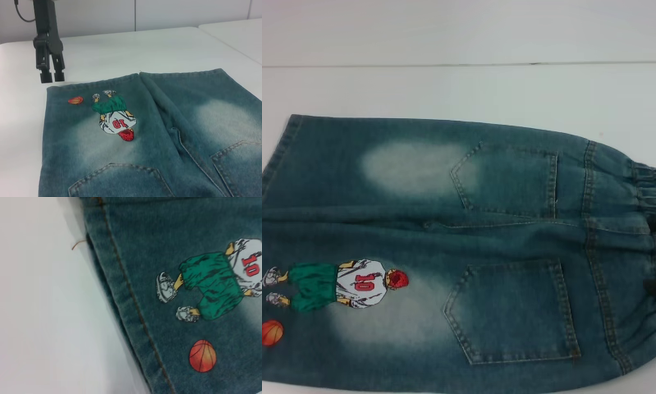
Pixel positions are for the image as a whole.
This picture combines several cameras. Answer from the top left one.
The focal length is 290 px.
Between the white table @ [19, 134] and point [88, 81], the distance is 19.9 cm.
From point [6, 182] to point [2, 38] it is 59.2 cm.
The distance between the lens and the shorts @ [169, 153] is 38.9 cm.
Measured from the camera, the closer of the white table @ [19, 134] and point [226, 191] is point [226, 191].
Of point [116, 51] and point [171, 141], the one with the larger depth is point [116, 51].
